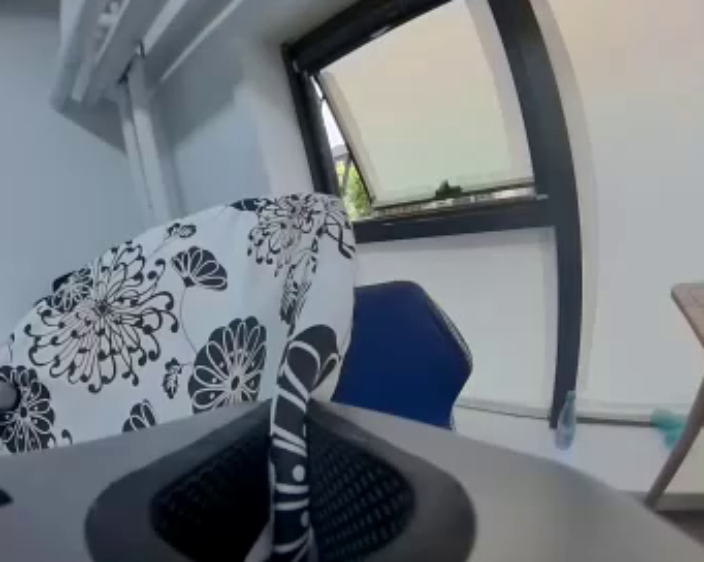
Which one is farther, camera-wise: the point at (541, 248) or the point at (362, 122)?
The point at (362, 122).
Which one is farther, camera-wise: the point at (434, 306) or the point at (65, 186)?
The point at (65, 186).
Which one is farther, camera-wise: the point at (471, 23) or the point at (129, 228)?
The point at (129, 228).
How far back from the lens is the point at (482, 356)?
4.1 ft.
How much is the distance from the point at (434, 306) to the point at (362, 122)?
3.2 ft.
